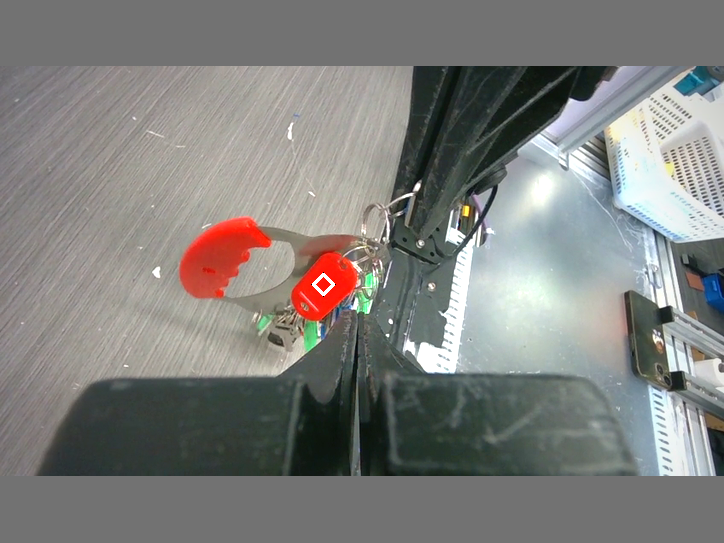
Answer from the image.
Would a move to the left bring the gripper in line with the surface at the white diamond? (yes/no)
yes
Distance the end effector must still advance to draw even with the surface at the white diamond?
around 3.1 cm
